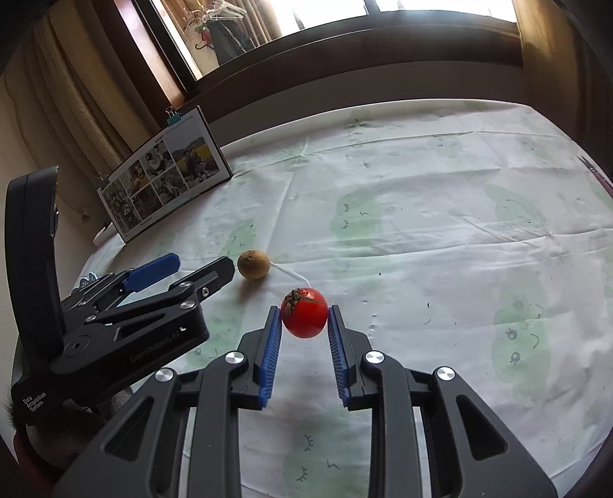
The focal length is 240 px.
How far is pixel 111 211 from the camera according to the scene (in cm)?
37.4

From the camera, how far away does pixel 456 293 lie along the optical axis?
0.417 ft

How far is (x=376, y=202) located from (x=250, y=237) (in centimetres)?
13.1

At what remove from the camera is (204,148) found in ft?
1.126

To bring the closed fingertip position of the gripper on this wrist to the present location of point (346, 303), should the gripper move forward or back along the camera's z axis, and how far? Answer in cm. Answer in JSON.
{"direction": "forward", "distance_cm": 2.6}

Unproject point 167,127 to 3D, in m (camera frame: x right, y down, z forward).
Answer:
(-0.238, -0.217, 0.316)

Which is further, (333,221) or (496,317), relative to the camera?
(333,221)

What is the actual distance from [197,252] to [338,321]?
0.717ft

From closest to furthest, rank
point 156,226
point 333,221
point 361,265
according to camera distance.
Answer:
point 361,265 → point 333,221 → point 156,226

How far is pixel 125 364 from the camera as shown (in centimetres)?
7.0

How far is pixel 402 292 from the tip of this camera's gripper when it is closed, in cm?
6.6

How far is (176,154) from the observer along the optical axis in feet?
1.120

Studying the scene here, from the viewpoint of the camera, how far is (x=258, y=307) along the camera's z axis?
18.0 centimetres

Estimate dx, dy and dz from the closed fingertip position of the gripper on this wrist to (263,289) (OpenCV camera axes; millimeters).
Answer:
(-34, -7, 61)

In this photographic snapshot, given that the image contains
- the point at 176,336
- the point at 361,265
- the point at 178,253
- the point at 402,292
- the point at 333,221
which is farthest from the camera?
the point at 178,253

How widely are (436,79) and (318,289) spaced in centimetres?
66.1

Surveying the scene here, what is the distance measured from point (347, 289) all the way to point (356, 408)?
101 mm

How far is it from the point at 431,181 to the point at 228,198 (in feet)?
0.863

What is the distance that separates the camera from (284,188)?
278mm

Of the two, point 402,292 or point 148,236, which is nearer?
point 402,292

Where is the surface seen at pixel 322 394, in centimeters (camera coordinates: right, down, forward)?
(1.1, 8.3, 12.1)

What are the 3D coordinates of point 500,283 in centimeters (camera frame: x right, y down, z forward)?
(13.1, 2.0, 11.6)

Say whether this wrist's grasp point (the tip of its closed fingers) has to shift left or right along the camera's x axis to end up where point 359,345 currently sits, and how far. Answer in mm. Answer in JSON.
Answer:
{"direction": "right", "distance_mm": 21}

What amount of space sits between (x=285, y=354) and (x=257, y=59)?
0.843 metres

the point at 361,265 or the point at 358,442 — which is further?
the point at 361,265

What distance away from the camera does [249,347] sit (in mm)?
87

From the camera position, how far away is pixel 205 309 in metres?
0.199
